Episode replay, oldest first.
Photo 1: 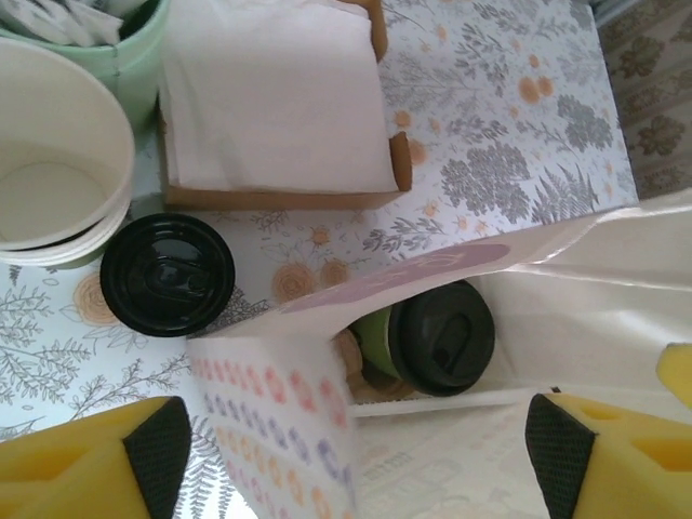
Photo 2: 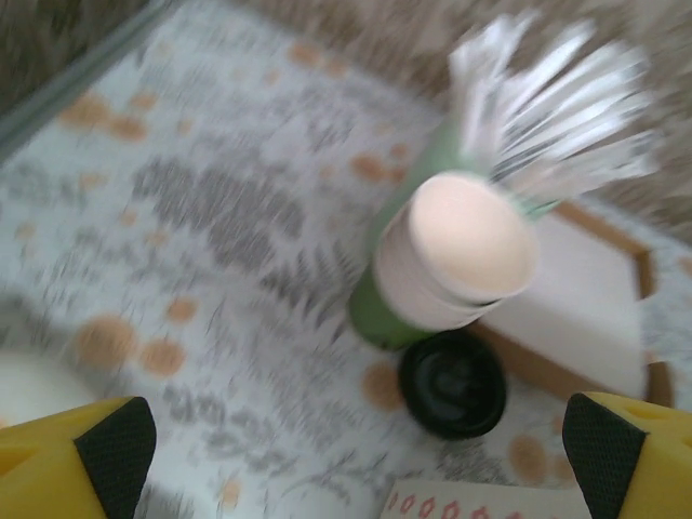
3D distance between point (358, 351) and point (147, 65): 36 cm.
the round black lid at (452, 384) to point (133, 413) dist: 31 cm.
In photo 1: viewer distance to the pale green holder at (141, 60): 22 cm.
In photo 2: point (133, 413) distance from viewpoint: 9 cm.
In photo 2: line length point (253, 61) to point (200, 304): 31 cm.
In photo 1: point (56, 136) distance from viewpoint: 23 cm.
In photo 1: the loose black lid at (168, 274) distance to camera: 31 cm.
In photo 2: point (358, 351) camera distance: 36 cm.
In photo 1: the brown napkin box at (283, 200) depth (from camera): 35 cm.
